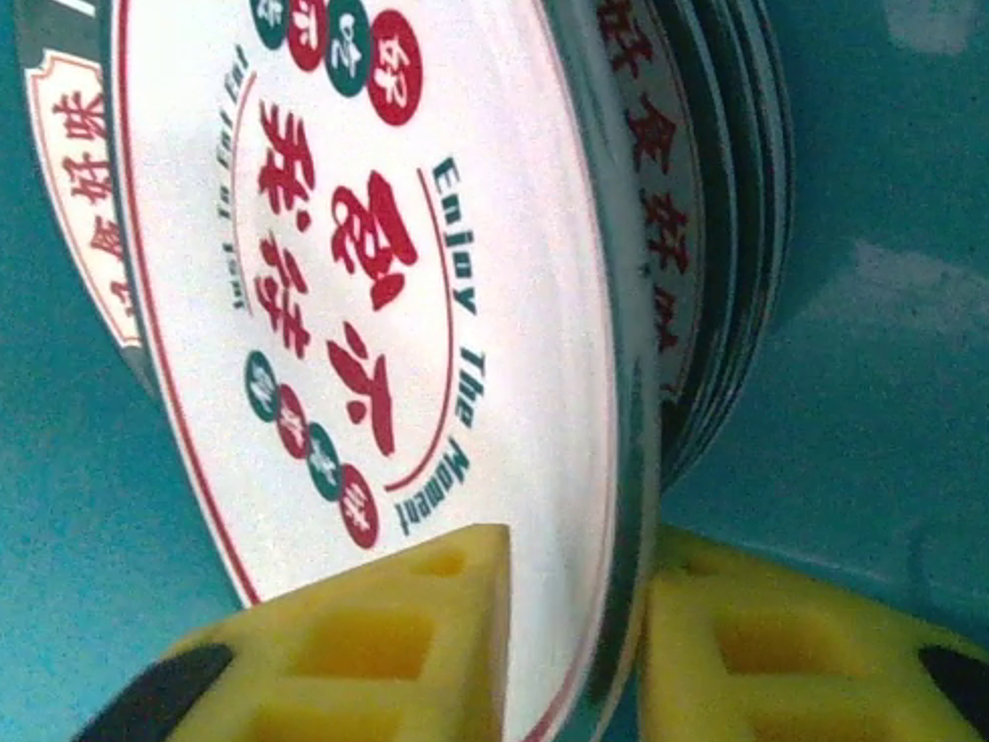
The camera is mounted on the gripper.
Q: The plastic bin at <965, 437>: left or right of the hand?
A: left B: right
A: B
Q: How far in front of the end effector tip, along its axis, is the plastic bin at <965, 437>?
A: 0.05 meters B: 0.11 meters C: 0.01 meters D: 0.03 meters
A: A
